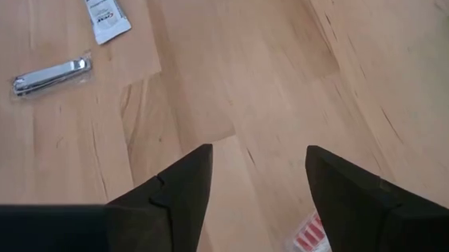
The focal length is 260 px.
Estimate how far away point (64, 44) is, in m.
0.267
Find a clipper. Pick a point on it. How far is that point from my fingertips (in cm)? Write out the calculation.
Where the fingertips would meet: pixel (265, 153), depth ≈ 10.9 cm
Clipper: pixel (52, 76), depth ≈ 24.4 cm
Forward = object depth - fingertip depth = 24.4 - 10.9 = 13.5 cm
Right of the fingertips ≈ -18.9 cm
Down from the fingertips ≈ -4.9 cm
Distance = √(forward² + right² + down²) = √(13.5² + (-18.9)² + (-4.9)²) = 23.7 cm
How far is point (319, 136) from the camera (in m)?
0.188
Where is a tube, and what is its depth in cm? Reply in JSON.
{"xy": [103, 1], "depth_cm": 25.7}
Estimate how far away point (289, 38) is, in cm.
21.5
